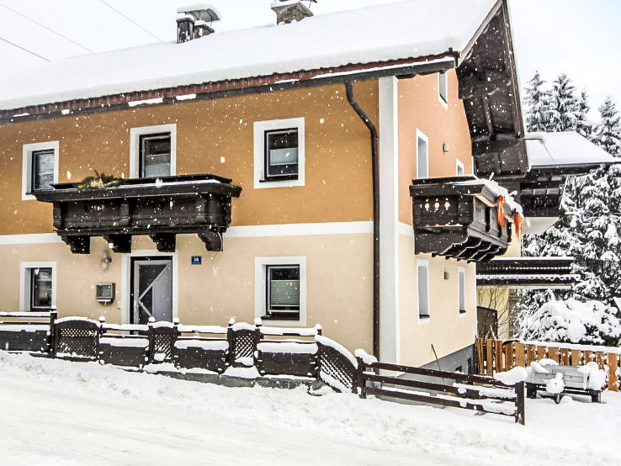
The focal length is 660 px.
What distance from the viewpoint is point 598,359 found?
17.8 m

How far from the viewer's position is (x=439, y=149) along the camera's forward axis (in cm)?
1628

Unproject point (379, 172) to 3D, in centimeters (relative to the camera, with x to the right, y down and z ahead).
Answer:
(128, -114, 1252)

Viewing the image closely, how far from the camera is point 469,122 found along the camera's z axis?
2003 centimetres

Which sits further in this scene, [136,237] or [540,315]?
[540,315]

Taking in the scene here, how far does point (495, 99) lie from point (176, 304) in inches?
407

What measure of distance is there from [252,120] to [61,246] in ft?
18.0

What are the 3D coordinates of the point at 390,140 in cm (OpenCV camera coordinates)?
(150, -172, 1252)

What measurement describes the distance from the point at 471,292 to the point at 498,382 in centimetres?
955

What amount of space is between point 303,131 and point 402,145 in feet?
6.47

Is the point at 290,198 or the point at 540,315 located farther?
the point at 540,315

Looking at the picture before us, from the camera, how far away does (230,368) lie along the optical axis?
471 inches

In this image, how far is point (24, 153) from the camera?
1558cm

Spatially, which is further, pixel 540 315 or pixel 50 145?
pixel 540 315

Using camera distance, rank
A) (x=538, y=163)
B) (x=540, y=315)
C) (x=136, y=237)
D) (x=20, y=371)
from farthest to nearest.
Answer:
(x=540, y=315) → (x=538, y=163) → (x=136, y=237) → (x=20, y=371)

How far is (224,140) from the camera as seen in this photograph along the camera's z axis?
45.3ft

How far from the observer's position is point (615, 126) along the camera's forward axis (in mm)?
41942

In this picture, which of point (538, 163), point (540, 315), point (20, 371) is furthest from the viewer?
point (540, 315)

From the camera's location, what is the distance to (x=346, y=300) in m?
12.7

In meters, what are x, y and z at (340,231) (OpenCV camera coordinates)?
(0.57, -0.02, 12.82)

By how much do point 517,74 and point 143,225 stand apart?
10.4 metres

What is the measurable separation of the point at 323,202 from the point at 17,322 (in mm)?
7679

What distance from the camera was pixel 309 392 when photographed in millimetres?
11222
